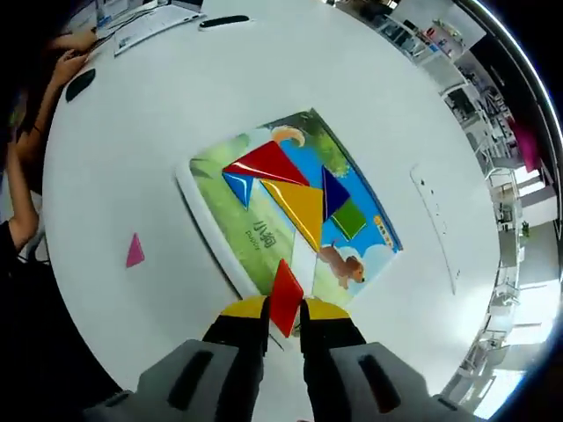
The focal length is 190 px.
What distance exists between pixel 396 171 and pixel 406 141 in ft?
0.296

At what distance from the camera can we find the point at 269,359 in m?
0.155

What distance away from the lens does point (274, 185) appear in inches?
6.64

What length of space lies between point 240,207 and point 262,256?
0.045 metres

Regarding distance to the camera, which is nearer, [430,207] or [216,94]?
[216,94]

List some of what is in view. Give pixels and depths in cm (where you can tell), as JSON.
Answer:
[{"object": "pink triangle", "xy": [135, 251], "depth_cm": 14.5}, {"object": "small blue triangle", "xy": [237, 186], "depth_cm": 16.1}, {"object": "black mouse", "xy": [80, 83]}, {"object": "round white table", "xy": [132, 132]}, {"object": "yellow triangle", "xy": [299, 207], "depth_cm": 17.0}, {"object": "green square", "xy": [349, 218], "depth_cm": 17.8}]

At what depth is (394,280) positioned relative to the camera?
8.16 inches

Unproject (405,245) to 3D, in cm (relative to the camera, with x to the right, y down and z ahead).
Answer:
(17.3, 4.8, 22.2)

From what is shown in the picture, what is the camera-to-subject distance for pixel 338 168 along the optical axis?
7.40 inches

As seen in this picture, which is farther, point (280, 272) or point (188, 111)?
point (188, 111)

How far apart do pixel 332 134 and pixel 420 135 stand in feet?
0.857

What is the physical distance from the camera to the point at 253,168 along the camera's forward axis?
16.9 centimetres

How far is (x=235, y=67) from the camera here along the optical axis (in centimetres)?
21.7

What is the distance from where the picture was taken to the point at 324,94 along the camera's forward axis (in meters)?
0.241

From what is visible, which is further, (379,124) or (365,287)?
(379,124)

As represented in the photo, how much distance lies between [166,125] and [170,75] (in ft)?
0.376

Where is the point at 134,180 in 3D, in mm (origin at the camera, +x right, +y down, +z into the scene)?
(-168, -35, 157)

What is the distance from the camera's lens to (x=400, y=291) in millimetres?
207
